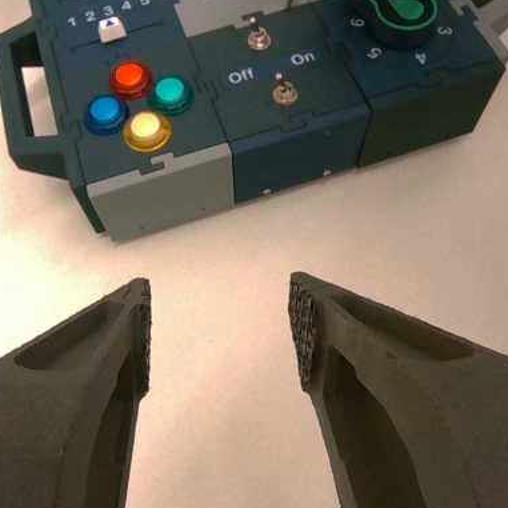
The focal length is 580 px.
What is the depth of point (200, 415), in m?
0.391
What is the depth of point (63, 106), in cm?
41.5
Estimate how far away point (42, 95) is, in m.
0.527
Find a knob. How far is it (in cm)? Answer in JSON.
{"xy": [398, 10], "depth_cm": 39.9}
